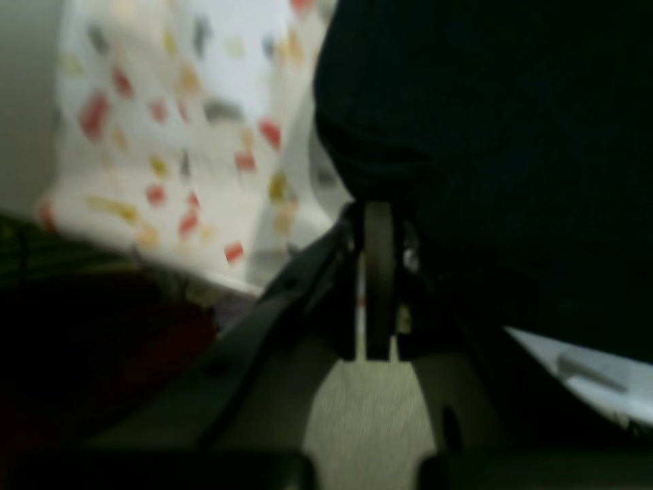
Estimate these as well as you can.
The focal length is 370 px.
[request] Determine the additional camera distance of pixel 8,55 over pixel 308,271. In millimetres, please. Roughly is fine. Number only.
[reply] 123
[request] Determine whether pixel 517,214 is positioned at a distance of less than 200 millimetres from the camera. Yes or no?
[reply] Yes
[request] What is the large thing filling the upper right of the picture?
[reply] A piece of black cloth
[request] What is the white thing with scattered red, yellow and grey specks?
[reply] A patterned piece of fabric
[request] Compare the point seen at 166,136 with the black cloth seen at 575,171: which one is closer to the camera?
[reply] black cloth
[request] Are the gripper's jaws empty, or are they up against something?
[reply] They are up against the dark fabric.
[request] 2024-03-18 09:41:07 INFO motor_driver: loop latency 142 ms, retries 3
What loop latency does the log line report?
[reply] 142 ms
